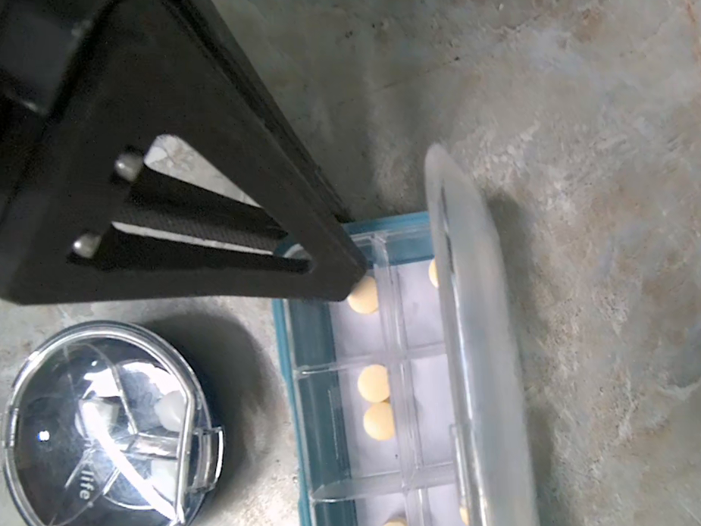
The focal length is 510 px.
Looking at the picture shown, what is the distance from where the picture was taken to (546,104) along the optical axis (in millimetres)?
164

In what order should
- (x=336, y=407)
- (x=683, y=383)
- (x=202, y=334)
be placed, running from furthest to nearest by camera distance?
1. (x=202, y=334)
2. (x=336, y=407)
3. (x=683, y=383)

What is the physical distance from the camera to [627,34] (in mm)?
157

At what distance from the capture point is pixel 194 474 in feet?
0.59

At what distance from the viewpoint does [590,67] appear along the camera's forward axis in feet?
0.53

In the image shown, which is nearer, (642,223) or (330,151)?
(642,223)

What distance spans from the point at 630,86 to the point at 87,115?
14.6 centimetres

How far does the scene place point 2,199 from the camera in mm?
111

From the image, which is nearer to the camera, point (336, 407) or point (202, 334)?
point (336, 407)

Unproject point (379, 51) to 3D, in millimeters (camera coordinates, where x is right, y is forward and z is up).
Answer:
(12, 186, 67)

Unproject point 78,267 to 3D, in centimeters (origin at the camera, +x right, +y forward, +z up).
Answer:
(-5.3, 12.3, -0.2)

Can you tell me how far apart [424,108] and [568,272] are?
7.2 cm

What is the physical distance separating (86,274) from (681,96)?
170 millimetres

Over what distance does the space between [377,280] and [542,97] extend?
79 mm

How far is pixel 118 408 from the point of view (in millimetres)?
192

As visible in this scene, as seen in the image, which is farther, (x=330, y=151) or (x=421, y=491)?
(x=330, y=151)

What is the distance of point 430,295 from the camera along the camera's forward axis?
0.558 ft

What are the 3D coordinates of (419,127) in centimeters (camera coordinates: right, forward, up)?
(2.5, 17.9, 4.3)

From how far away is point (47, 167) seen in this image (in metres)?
0.11

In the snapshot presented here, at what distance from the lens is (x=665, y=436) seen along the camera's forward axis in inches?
5.58

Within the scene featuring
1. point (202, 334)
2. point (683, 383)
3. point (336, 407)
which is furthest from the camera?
point (202, 334)

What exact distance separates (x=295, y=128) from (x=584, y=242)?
107 mm

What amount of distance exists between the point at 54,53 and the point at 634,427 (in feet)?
0.54
